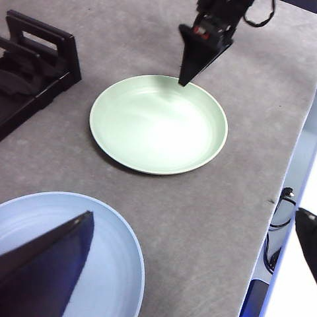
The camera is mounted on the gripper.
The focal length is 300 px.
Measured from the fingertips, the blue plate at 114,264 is 225 millimetres away.
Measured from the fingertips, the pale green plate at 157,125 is 342 millimetres away.
